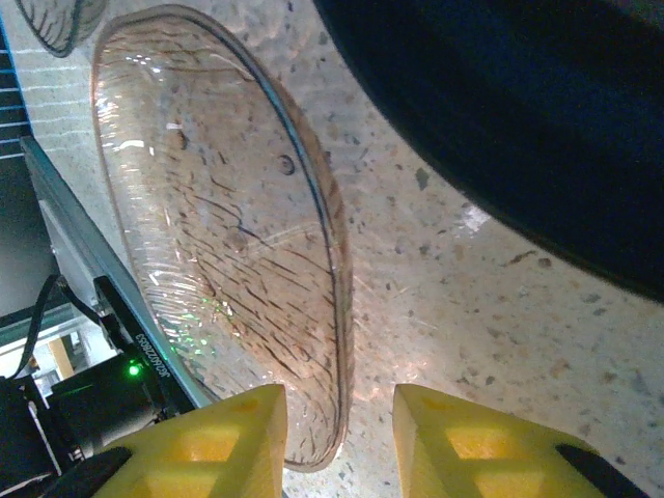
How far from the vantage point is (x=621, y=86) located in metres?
0.053

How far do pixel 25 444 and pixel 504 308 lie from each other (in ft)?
0.952

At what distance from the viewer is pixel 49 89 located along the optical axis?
281 millimetres

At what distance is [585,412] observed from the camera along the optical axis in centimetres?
7.5

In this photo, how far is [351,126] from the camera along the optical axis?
3.66 inches

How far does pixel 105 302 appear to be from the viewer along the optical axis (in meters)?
0.333

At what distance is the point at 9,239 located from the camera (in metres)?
0.503

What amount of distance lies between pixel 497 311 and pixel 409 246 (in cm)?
2.3

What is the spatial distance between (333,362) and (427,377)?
0.118 feet

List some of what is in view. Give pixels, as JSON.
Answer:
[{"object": "black plate", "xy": [519, 125]}, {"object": "clear brownish plate", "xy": [228, 239]}]

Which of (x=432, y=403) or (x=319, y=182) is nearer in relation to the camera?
(x=432, y=403)

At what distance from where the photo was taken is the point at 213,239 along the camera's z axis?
0.548 feet

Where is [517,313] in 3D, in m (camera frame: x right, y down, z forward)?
(0.036, 0.012, 0.078)

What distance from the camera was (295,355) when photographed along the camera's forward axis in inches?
5.81

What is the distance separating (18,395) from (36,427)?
0.025 metres

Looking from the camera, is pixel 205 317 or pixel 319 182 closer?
pixel 319 182

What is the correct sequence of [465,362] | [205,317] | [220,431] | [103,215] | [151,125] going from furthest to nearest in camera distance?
[103,215]
[205,317]
[151,125]
[465,362]
[220,431]

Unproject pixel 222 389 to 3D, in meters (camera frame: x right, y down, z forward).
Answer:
(-0.060, 0.074, 0.219)
